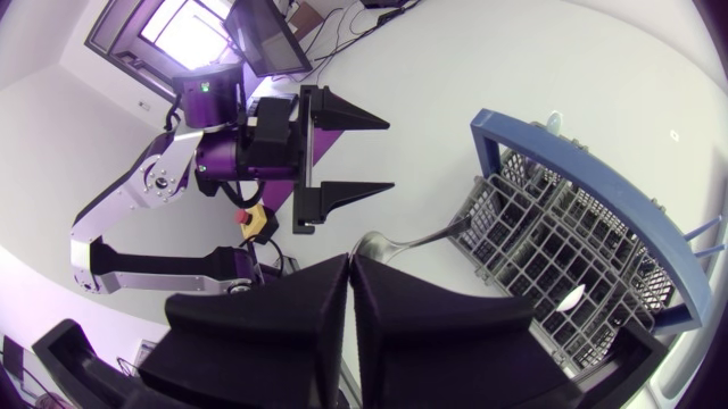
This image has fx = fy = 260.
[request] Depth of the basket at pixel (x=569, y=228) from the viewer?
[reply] Around 0.148 m.
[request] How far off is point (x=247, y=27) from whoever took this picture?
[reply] Looks like 0.802 m.
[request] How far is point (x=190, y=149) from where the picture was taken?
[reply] 0.202 m or so.
